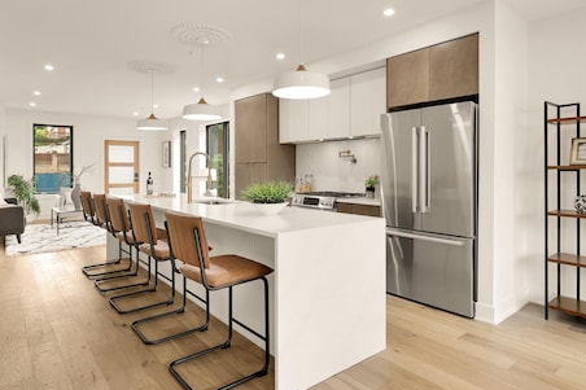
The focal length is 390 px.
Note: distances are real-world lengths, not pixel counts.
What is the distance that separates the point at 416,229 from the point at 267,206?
5.42 feet

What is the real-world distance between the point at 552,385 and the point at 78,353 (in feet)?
9.71

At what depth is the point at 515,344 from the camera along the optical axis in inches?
113

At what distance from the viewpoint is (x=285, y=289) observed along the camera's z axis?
6.90 ft

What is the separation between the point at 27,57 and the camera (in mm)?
4624

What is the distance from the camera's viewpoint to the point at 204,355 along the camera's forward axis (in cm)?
265

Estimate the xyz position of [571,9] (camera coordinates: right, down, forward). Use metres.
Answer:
(2.37, -1.58, 3.24)

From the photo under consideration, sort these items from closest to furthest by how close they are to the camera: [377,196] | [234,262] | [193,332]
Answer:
[234,262] < [193,332] < [377,196]

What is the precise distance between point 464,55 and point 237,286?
269 centimetres

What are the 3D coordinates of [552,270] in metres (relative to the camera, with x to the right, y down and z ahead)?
(2.36, 0.68, 3.60)

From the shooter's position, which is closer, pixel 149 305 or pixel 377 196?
pixel 149 305

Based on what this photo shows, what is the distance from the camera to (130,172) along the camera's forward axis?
1047 cm

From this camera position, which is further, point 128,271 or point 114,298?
point 128,271

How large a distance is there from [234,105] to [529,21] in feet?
13.7

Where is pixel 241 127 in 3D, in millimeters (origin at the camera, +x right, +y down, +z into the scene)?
(-801, -1061, 6033)

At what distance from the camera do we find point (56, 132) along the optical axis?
938cm

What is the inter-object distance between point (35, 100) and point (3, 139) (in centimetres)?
153

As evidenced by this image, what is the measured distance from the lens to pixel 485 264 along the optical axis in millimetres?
3258

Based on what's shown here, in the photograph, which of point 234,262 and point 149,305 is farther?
point 149,305

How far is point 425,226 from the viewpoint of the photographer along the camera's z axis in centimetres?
358

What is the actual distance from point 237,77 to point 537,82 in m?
3.75

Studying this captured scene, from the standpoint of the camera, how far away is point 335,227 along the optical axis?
2327 millimetres

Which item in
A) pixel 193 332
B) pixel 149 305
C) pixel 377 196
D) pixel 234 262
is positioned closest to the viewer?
pixel 234 262
